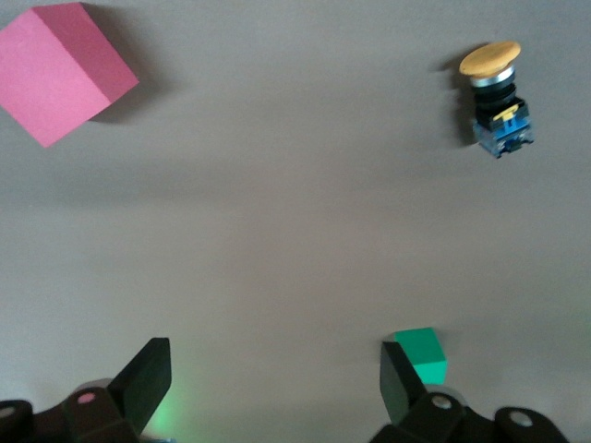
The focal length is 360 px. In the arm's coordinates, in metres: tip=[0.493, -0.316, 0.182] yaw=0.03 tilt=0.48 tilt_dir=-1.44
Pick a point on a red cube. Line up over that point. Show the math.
Red cube: pixel (60, 69)
Where the gripper would land: (274, 181)
Offset right in the image ≈ -0.119 m
Offset up in the image ≈ 0.108 m
Image right, in the arm's axes = (cos(yaw), sin(yaw)) = (cos(0.03), sin(0.03)) = (1.000, 0.030)
Image up, in the arm's axes = (-sin(yaw), cos(yaw)) = (-0.030, 1.000)
Move = offset right × image right + offset up × image up = -0.119 × (1.000, 0.030) + 0.108 × (-0.030, 1.000) = (-0.122, 0.104) m
Target = tip + move = (0.493, -0.316) + (-0.122, 0.104) = (0.371, -0.212) m
Distance to move = √((-0.122)² + 0.104²) = 0.160 m
Lined up before the move (within 0.02 m)? 0.160 ≥ 0.02, so no
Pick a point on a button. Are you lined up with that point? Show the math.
Button: pixel (496, 101)
Where the gripper would land: (274, 181)
Offset right in the image ≈ 0.168 m
Offset up in the image ≈ 0.073 m
Image right, in the arm's axes = (cos(yaw), sin(yaw)) = (cos(0.03), sin(0.03)) = (1.000, 0.030)
Image up, in the arm's axes = (-sin(yaw), cos(yaw)) = (-0.030, 1.000)
Move = offset right × image right + offset up × image up = 0.168 × (1.000, 0.030) + 0.073 × (-0.030, 1.000) = (0.166, 0.078) m
Target = tip + move = (0.493, -0.316) + (0.166, 0.078) = (0.659, -0.238) m
Distance to move = √(0.166² + 0.078²) = 0.183 m
Lined up (within 0.02 m)? 0.183 ≥ 0.02, so no
